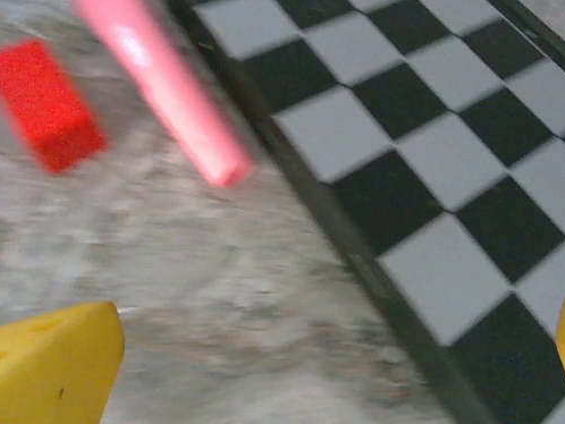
distance from fingertips to the small red block, in centimeters? Answer in JSON.

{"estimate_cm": 18.5}

With a tolerance of 4 cm, is the gripper pointed at the pink marker? Answer in JSON.

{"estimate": false}

In order to align with the checkerboard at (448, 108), should the arm translate left or right? Answer in JSON.

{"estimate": "right"}

